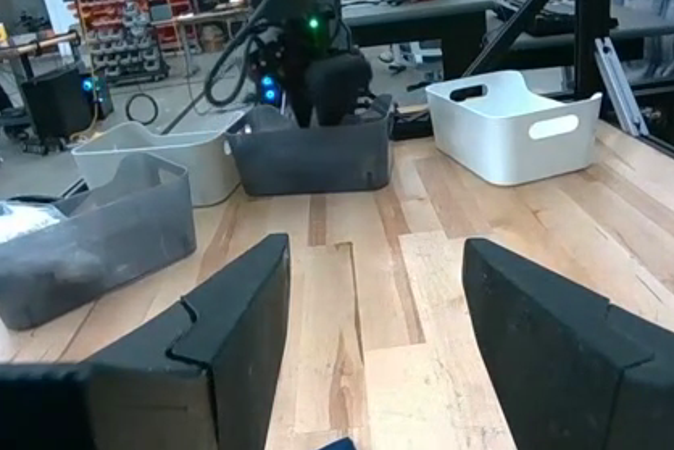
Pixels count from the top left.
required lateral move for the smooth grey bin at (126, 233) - left
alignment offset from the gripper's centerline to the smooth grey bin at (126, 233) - left: 6.6 in; down: 5.1 in
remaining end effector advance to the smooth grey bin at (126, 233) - 10.3 in
